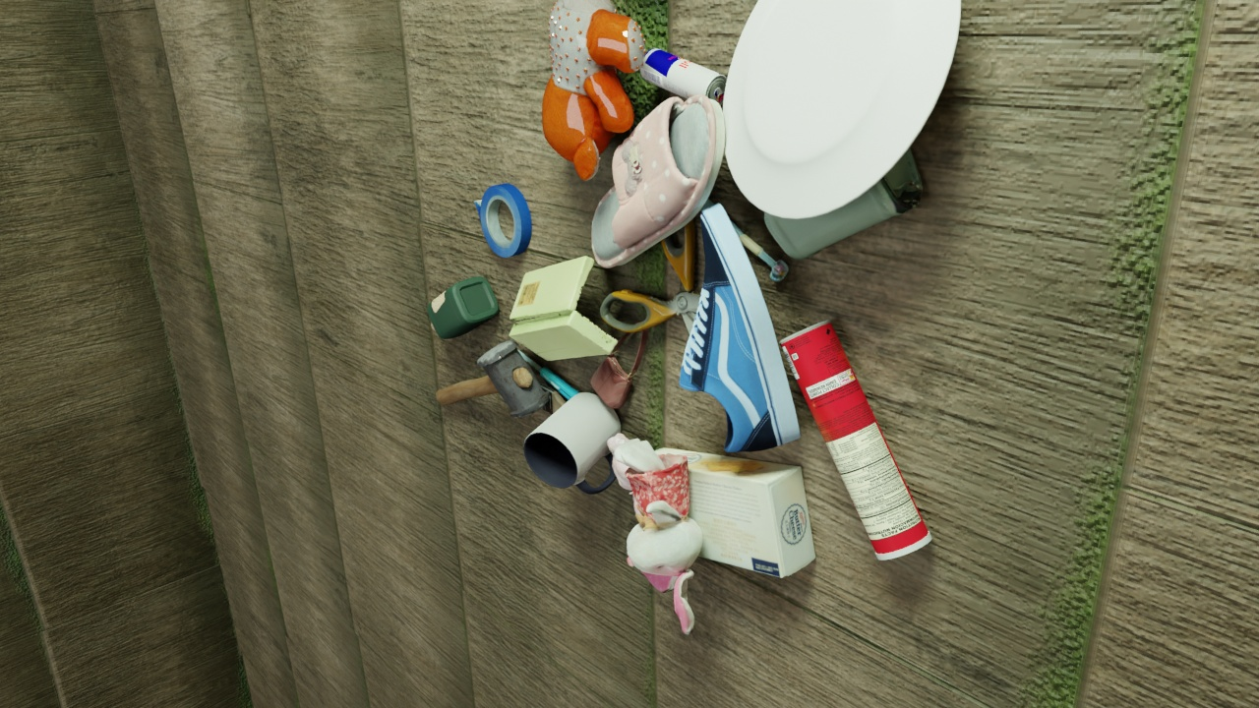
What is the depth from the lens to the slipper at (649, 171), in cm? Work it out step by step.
Edge pixels: (676, 96), (622, 265)
Actual size across the view ≈ 17.6 cm
Apparent size = √((676 − 622)² + (265 − 96)²) = 177 px
Focal length ≈ 900 px
Distance from the camera = focal length × actual size ÷ apparent size = 900 × 17.6 ÷ 177 = 89.5 cm
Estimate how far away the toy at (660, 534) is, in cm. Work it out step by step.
Edge pixels: (651, 446), (681, 630)
Actual size across the view ≈ 19.5 cm
Apparent size = √((681 − 651)² + (630 − 446)²) = 186 px
Distance from the camera = focal length × actual size ÷ apparent size = 900 × 19.5 ÷ 186 = 94.4 cm
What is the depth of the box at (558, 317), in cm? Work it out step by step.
Edge pixels: (511, 339), (615, 339)
Actual size across the view ≈ 12.5 cm
Apparent size = 615 − 511 = 104 px
Distance from the camera = focal length × actual size ÷ apparent size = 900 × 12.5 ÷ 104 = 108.2 cm
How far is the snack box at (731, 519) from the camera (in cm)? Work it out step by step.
Edge pixels: (657, 449), (814, 558)
Actual size across the view ≈ 20.7 cm
Apparent size = √((814 − 657)² + (558 − 449)²) = 191 px
Distance from the camera = focal length × actual size ÷ apparent size = 900 × 20.7 ÷ 191 = 97.5 cm
